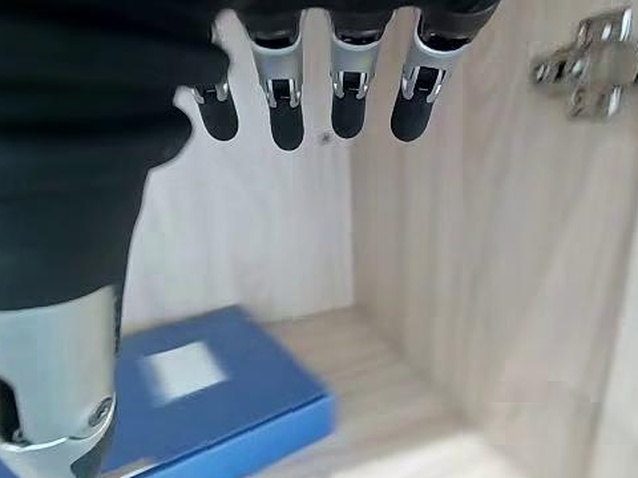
Q: Please estimate how far the spot at pixel (x=81, y=259) lies from the spot at pixel (x=585, y=194). (Unit: inches)
A: Roughly 11.3 inches.
Q: From this vantage point, how far off is the spot at pixel (x=352, y=40)? (Unit: inches)
A: Roughly 5.5 inches.
Q: What distance separates the spot at pixel (x=202, y=436) from the spot at pixel (x=193, y=404)? (Unit: inches)
A: Roughly 1.5 inches.
Q: How far apart are the spot at pixel (x=581, y=341) and the spot at pixel (x=352, y=40) in real space, point to point? (Unit: inches)
A: Roughly 9.8 inches.
Q: How far back from the lens is the spot at pixel (x=202, y=436)? (Unit: inches)
A: Roughly 11.5 inches.
Q: Find the depth of the spot at pixel (x=416, y=82). (Unit: inches)
A: Roughly 5.9 inches.
